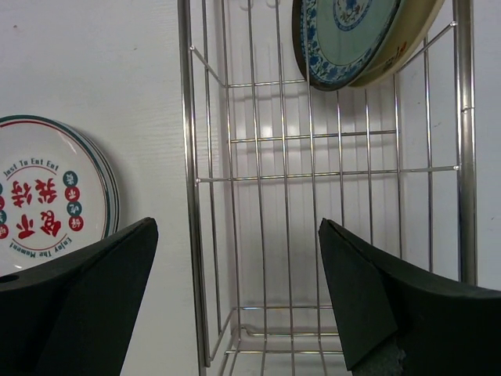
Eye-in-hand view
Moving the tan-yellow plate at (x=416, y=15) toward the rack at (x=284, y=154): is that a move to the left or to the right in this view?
left
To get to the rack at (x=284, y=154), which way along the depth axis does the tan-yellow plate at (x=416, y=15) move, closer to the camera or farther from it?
farther
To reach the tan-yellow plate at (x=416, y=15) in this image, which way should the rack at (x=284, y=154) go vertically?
up
